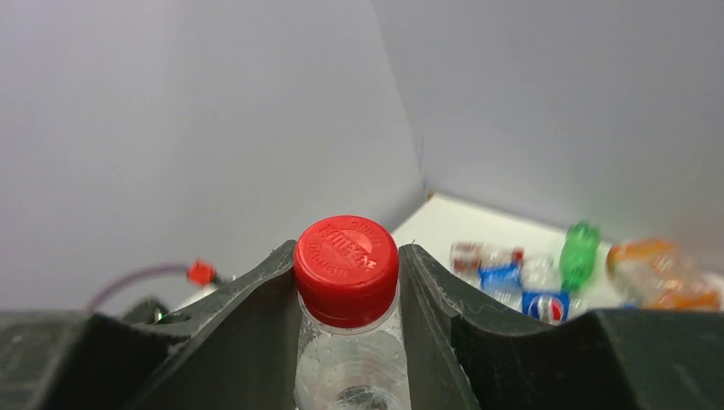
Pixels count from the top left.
Trimming a strip off just one side edge, which side, right or left, would you crop to cut out the red cap at (x=345, y=252) but keep the bottle at (x=581, y=237)? Left
With two side-by-side cameras at this spot, which would have the bigger pixel offset between views: the blue label at (x=544, y=303) or the red cap at (x=345, y=252)? The red cap
Suppose the robot picks up the red cap at (x=345, y=252), then the blue label at (x=544, y=303). Which way does its hand move between the picks, left or right? Right
With one ping from a sonar on the camera, would it pick up the echo off the blue label at (x=544, y=303) before the one off the red cap at (x=345, y=252)? No
When adding a border on one side to centre the blue label at (x=544, y=303), which side is left without a border, left or right? Left
